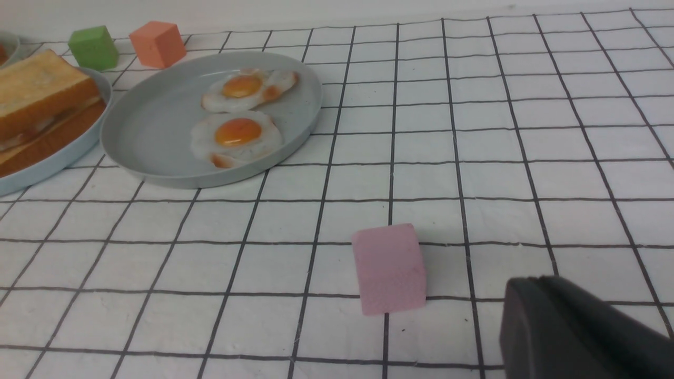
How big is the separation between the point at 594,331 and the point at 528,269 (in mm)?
201

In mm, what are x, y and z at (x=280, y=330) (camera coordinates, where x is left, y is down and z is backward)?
(37, 74, -265)

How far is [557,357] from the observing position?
0.082m

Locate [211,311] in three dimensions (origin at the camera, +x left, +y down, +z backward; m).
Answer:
(0.079, 0.066, -0.279)

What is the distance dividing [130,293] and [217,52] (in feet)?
1.043

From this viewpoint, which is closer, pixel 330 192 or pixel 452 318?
pixel 452 318

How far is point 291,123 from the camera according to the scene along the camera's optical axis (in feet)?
1.335

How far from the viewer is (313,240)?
31.1 centimetres

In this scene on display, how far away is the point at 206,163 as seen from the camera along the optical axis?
1.235 feet

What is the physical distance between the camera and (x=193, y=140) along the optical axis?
0.396 meters

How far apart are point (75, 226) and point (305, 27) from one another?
0.333 meters

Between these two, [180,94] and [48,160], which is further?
[180,94]

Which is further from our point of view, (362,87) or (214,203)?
(362,87)

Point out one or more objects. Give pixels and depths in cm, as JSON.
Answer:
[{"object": "pink block", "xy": [390, 267], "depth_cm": 24.8}]

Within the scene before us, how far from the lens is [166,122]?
42.5 cm

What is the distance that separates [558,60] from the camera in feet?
1.454

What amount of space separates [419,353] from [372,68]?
30.5cm

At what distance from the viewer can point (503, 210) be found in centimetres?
31.3
